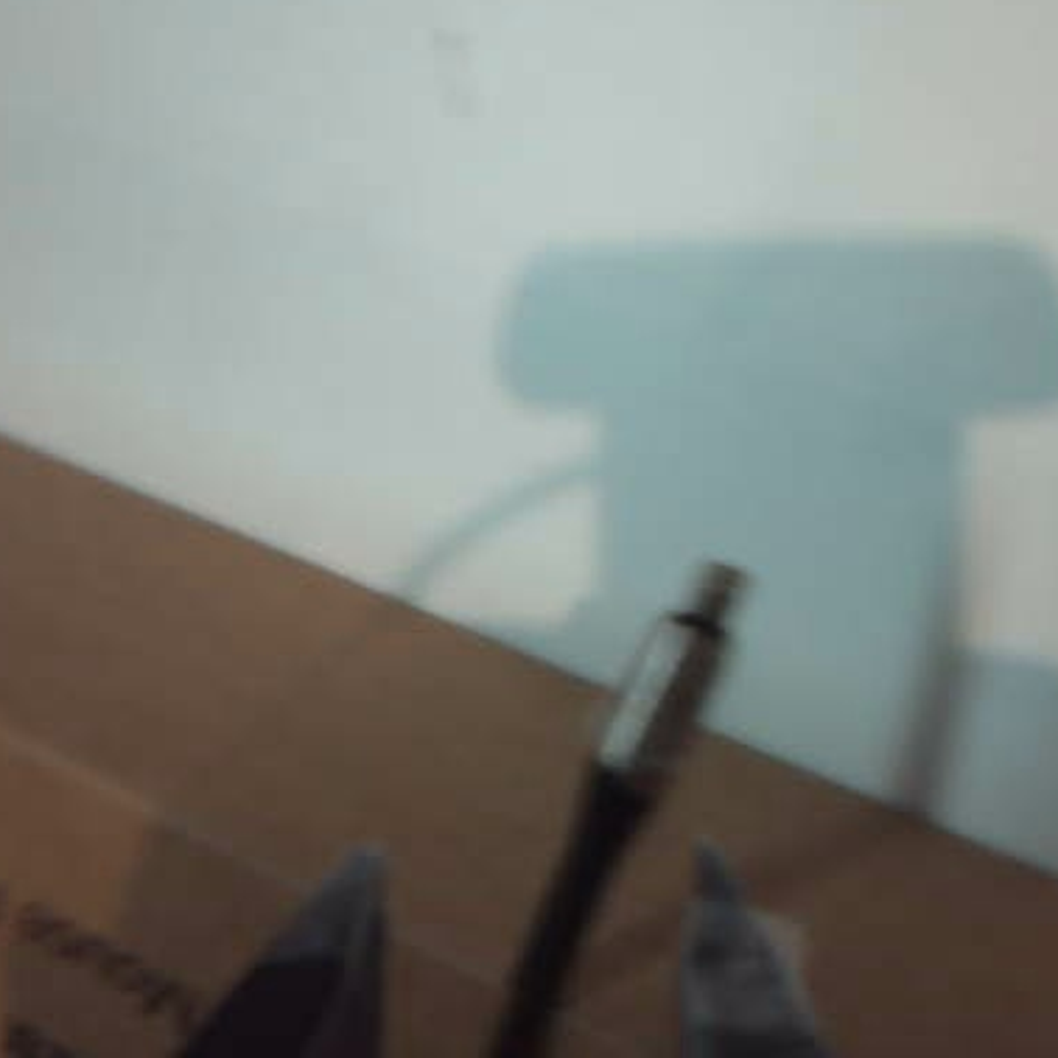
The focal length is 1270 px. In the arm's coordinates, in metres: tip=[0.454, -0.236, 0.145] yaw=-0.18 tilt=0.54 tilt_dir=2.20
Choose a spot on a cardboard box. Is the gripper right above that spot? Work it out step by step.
Cardboard box: at (65, 729)
Spot straight below the gripper: (878, 557)
Error right in the picture ≈ -0.090 m
Error up in the picture ≈ -0.018 m
Picture right, in the arm's axes = (cos(yaw), sin(yaw)) = (cos(-0.18), sin(-0.18)) = (0.984, -0.179)
Picture up, in the arm's axes = (-sin(yaw), cos(yaw)) = (0.179, 0.984)
Move = error right × picture right + error up × picture up = -0.090 × (0.984, -0.179) + (-0.018) × (0.179, 0.984) = (-0.092, -0.002) m
Target = tip + move = (0.454, -0.236) + (-0.092, -0.002) = (0.362, -0.238) m
Distance to move = √((-0.092)² + (-0.002)²) = 0.092 m
Lined up (within 0.02 m)? 0.092 ≥ 0.02, so no
